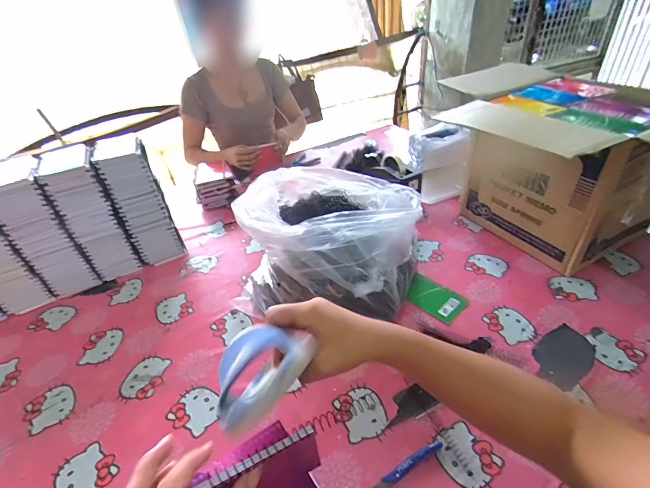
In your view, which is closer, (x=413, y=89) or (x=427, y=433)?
(x=427, y=433)

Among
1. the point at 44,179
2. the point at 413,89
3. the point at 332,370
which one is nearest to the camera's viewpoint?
the point at 332,370

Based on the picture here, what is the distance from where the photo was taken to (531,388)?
0.301m

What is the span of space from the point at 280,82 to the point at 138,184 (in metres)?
0.866

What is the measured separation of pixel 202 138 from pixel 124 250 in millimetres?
711

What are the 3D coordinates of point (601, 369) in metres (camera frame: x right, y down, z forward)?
(0.435, 0.197, 0.542)

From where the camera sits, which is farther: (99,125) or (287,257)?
(99,125)

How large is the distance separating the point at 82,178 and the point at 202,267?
12.19 inches

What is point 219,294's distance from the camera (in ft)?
2.520

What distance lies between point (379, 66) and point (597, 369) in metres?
2.040

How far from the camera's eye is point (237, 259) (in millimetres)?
857

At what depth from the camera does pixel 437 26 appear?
2.056 meters

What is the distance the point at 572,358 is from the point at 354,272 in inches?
14.97

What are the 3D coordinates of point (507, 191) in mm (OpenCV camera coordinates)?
(408, -118, 768)

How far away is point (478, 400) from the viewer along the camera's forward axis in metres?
0.324

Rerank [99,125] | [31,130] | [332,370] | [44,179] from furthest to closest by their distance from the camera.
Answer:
[99,125] > [31,130] > [44,179] > [332,370]

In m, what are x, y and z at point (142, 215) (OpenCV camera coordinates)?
(-0.422, -0.066, 0.796)

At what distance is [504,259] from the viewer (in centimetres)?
76.9

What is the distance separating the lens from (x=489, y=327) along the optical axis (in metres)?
0.632

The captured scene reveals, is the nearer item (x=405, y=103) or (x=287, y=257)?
(x=287, y=257)

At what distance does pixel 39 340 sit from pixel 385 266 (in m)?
0.719

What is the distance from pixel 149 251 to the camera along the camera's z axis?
843mm

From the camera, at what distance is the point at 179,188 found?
1826mm
